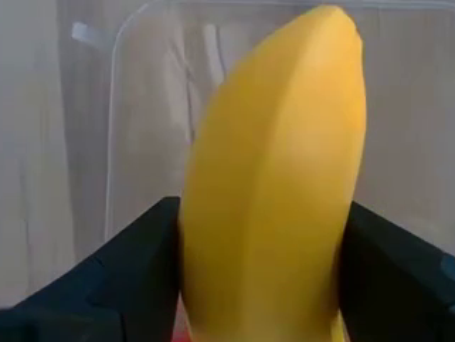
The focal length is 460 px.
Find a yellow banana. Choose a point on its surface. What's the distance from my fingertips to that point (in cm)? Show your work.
Where the fingertips would meet: pixel (256, 217), depth ≈ 10.9 cm
Yellow banana: pixel (278, 151), depth ≈ 7.7 cm
Ahead = object depth - fingertip depth = 7.7 - 10.9 = -3.2 cm
Right of the fingertips ≈ 0.1 cm
Down from the fingertips ≈ -1.6 cm
Straight-line distance = sqrt(ahead^2 + right^2 + down^2) = sqrt((-3.2)^2 + 0.1^2 + (-1.6)^2) = 3.6 cm
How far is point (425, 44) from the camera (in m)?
0.136
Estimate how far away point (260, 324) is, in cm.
8.1
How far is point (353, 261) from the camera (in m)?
0.086
